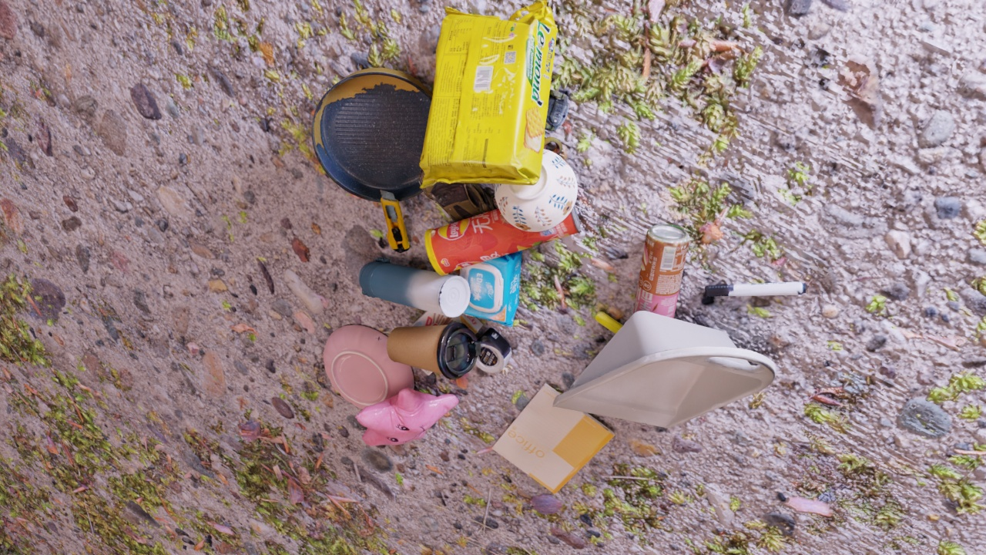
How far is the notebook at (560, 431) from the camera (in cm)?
123.5
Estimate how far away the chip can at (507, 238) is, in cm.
101.2
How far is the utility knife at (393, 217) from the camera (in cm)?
110.1
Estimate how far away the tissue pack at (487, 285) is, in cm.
110.1
